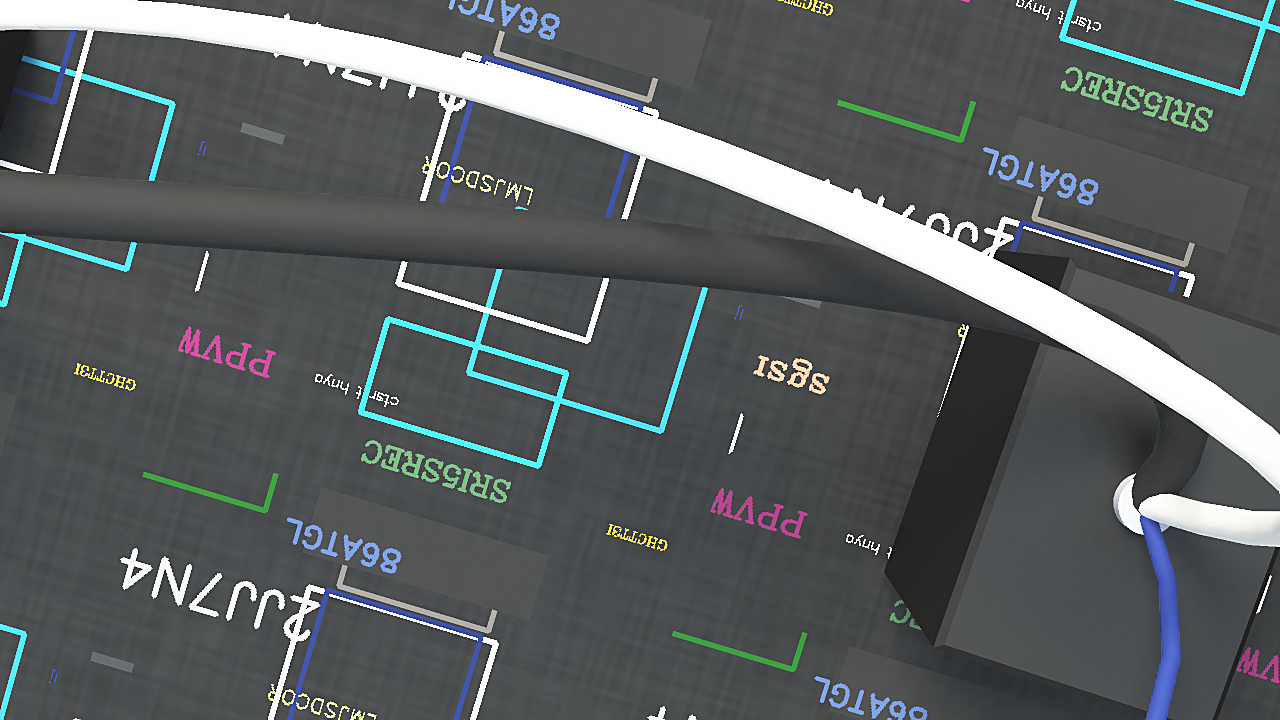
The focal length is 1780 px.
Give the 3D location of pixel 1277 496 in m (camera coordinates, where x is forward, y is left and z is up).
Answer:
(0.457, -0.164, -0.035)

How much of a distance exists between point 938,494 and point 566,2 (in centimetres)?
18.7

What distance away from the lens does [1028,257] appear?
0.50 m

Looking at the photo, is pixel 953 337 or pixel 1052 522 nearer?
pixel 1052 522

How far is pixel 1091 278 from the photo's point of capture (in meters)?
0.45

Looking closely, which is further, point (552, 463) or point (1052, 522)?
point (552, 463)

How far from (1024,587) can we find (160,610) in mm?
273

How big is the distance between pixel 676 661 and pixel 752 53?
0.19 m

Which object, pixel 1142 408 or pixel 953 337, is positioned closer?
pixel 1142 408

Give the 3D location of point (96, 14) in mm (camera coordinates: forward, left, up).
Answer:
(408, 125, 79)

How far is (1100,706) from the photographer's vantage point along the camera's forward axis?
565mm

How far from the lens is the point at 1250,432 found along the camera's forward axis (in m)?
0.32

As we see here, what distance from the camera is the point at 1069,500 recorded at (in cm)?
45.7

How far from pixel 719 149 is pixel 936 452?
238 millimetres

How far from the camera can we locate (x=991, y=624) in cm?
46.0

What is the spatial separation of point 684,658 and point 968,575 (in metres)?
0.13

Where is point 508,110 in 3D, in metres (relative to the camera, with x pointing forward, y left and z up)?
(0.345, 0.025, 0.048)

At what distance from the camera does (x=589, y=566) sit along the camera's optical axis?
0.56 metres

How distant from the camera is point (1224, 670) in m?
0.46

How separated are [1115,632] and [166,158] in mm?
314

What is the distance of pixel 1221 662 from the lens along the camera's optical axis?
1.511ft
